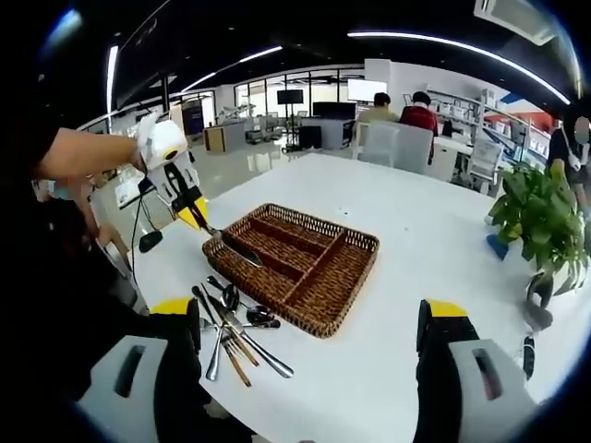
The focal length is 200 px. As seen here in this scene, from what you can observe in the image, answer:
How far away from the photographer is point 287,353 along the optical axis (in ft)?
0.852

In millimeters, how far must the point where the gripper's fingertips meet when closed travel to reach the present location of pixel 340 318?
194

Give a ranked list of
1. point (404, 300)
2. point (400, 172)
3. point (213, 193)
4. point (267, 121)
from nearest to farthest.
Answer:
point (404, 300), point (400, 172), point (213, 193), point (267, 121)

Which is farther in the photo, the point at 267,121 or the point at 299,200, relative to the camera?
the point at 267,121

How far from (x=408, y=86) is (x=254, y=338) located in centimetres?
573.3

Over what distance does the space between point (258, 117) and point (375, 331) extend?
5908 millimetres

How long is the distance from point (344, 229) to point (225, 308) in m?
0.326

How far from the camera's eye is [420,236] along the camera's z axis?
506 millimetres

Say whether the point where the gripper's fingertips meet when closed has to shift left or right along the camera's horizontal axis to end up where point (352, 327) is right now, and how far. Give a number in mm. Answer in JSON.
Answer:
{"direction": "right", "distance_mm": 71}

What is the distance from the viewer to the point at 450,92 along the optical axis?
126.09 inches

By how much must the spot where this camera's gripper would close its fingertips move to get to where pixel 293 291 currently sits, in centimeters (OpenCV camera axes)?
(-3.4, 7.9, 19.6)

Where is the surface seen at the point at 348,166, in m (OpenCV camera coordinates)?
(0.239, -0.271, 1.058)

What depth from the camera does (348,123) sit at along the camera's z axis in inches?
163.40

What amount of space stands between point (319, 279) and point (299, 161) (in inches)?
34.57

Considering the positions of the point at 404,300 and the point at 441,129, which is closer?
the point at 404,300

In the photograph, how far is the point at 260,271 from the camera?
1.364ft

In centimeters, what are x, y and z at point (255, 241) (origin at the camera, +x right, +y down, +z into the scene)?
(-13.6, 7.1, 50.6)

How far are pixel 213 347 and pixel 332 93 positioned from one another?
6211 mm

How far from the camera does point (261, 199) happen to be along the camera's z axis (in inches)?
28.63

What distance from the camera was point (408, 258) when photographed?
17.12 inches

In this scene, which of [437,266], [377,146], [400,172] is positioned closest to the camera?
[437,266]

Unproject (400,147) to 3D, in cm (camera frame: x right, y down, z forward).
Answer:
(59.3, -42.5, 107.3)

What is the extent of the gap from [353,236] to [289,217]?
0.195 meters

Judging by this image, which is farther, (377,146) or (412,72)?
(412,72)

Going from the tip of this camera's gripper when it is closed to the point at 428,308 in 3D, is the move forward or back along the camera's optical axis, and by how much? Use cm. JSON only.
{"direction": "back", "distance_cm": 4.6}

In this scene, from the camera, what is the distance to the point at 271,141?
555.9 centimetres

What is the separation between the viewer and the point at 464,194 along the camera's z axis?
755mm
